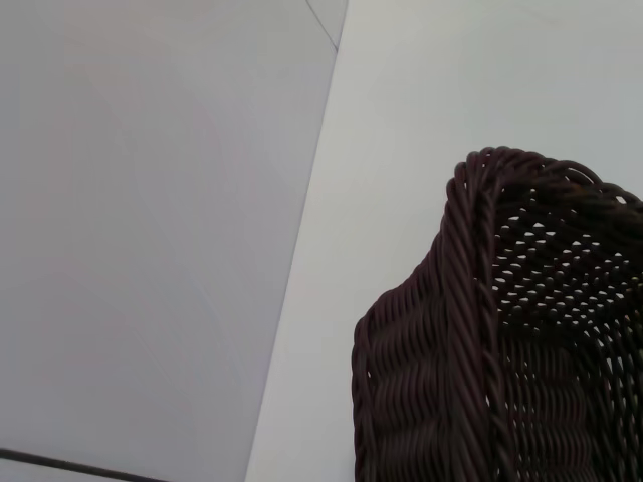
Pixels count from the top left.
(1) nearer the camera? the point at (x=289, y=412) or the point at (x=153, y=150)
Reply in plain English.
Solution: Looks like the point at (x=153, y=150).
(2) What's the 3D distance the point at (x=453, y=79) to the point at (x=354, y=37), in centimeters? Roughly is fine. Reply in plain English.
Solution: My estimate is 11 centimetres.
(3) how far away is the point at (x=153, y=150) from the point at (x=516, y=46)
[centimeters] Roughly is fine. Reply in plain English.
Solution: approx 29 centimetres
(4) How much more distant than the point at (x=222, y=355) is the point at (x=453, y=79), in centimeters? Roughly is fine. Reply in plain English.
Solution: Around 7 centimetres, I think.
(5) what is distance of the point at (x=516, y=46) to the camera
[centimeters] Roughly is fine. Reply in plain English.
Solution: It's roughly 47 centimetres from the lens.
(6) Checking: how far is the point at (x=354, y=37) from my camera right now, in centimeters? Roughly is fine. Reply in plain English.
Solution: Roughly 55 centimetres.
